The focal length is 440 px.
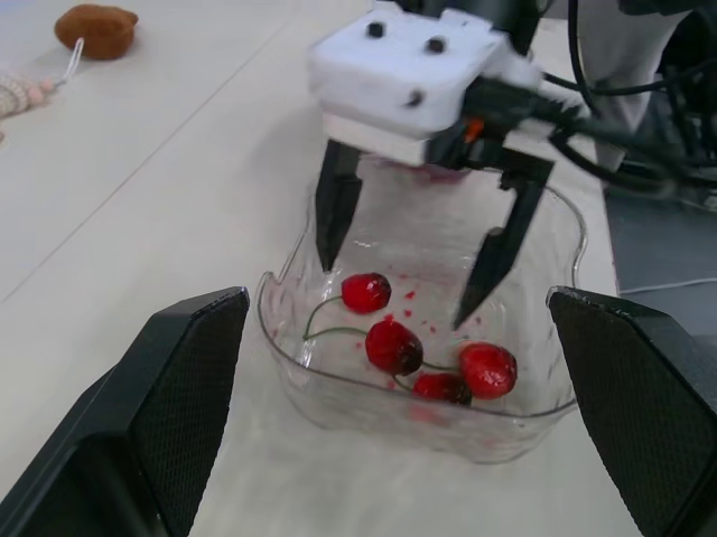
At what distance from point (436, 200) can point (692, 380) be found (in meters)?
0.298

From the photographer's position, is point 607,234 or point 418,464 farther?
point 607,234

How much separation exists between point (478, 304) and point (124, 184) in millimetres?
300

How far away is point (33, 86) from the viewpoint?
44.1 centimetres

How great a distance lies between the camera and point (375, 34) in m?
0.130

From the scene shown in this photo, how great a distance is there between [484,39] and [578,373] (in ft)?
0.341

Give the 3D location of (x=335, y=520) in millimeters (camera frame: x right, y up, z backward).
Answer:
(-11, -116, -199)

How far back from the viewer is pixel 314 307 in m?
0.273

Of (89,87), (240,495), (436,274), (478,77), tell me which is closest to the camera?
(478,77)

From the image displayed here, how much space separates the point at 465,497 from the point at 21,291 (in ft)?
0.971

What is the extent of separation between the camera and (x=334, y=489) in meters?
0.208

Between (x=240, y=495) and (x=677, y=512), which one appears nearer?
(x=677, y=512)

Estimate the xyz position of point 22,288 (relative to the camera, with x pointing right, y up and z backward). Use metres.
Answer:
(-0.222, -0.014, -0.286)

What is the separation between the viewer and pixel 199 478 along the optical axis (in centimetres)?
7.2

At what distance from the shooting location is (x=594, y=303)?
3.32 inches

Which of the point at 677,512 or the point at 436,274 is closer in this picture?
the point at 677,512

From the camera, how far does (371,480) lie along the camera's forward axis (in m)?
0.211

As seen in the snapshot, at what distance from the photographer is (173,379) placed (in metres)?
0.064

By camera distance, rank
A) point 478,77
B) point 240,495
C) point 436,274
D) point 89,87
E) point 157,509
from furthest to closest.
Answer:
point 89,87
point 436,274
point 240,495
point 478,77
point 157,509

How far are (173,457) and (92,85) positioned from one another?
0.532 meters

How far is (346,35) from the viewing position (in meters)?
0.131

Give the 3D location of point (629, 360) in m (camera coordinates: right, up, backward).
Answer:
(0.044, -0.015, -0.072)

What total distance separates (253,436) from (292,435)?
0.020m
